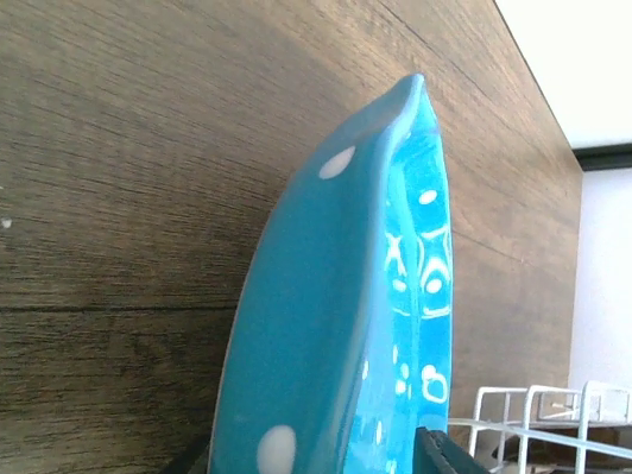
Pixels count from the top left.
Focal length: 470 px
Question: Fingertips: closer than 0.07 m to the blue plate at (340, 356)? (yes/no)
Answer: yes

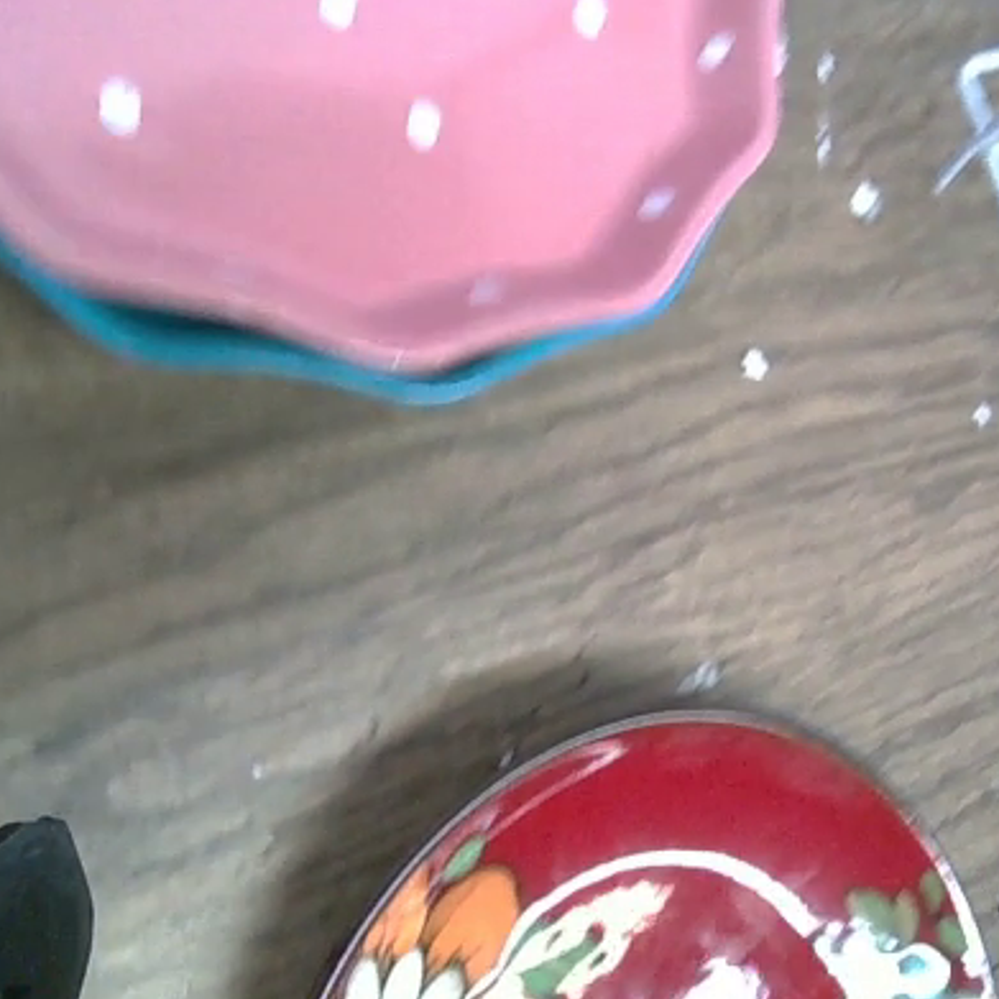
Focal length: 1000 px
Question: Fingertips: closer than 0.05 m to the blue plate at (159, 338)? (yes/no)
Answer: no

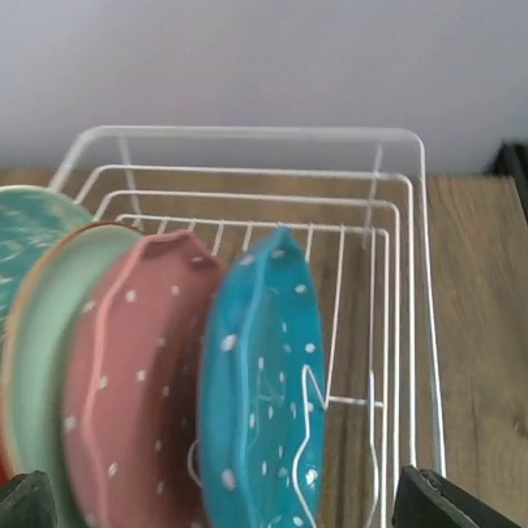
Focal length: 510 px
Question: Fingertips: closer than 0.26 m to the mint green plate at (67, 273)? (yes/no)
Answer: yes

